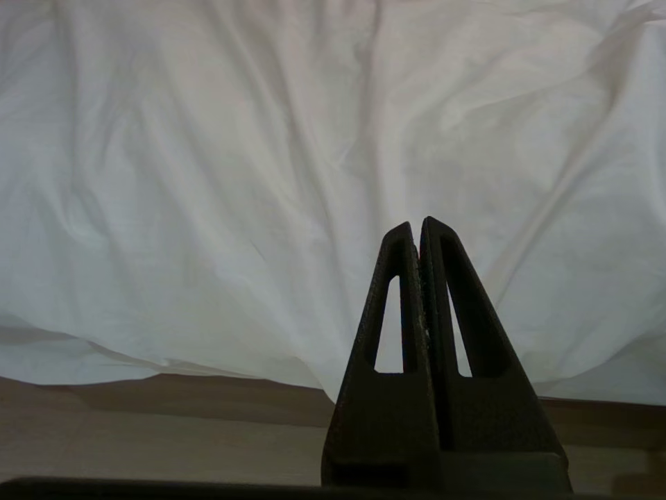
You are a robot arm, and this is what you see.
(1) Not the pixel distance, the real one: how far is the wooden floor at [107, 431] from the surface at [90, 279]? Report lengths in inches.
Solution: Estimated: 29.9 inches.
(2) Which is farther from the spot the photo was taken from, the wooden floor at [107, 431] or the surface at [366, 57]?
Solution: the wooden floor at [107, 431]
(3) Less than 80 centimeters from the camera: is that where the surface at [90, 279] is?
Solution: yes
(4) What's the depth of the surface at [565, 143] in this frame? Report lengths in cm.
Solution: The surface at [565, 143] sits about 30.0 centimeters away.
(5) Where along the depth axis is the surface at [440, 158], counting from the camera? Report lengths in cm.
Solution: 34.3 centimeters or so.
